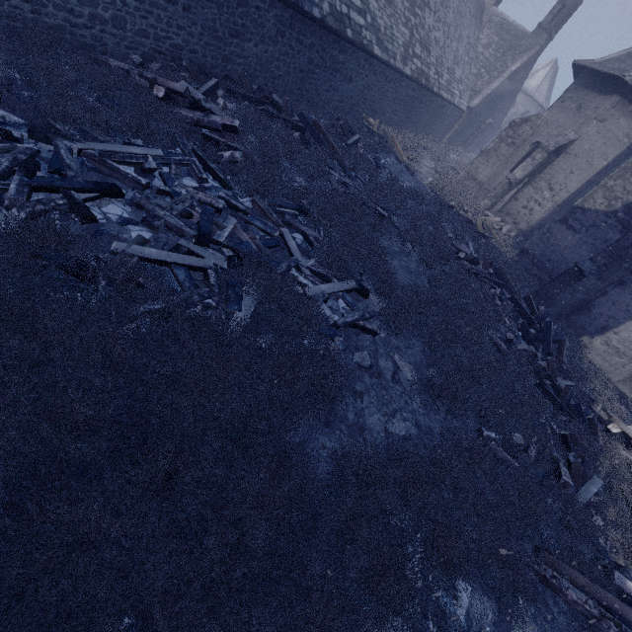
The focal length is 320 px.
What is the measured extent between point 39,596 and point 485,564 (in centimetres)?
481

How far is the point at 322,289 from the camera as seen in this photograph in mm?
5992

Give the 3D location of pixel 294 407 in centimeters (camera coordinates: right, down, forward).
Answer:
(-26, 113, 391)

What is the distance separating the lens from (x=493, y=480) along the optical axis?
4938 mm

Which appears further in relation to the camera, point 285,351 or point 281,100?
point 281,100

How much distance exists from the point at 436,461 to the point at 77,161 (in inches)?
291

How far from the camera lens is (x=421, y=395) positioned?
221 inches

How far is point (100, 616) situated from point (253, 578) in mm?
1131

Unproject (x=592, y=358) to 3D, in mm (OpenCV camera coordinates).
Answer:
(10416, 1615, 11883)

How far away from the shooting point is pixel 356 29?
464 inches

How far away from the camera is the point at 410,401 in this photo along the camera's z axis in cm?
554

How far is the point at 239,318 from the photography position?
15.1ft

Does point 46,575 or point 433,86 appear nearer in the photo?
point 46,575

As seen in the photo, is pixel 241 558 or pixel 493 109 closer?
pixel 241 558

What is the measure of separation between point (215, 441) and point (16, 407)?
66.8 inches

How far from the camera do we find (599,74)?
585 inches

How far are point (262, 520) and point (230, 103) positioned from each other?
1089cm

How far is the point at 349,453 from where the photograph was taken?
417 cm

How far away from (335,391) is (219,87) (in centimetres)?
1018

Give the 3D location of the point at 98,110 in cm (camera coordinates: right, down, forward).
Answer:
(-415, -392, 602)

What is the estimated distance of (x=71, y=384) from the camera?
2953 millimetres

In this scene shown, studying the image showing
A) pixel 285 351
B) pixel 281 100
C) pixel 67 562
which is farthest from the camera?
pixel 281 100

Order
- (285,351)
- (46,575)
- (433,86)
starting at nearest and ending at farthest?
(46,575) → (285,351) → (433,86)
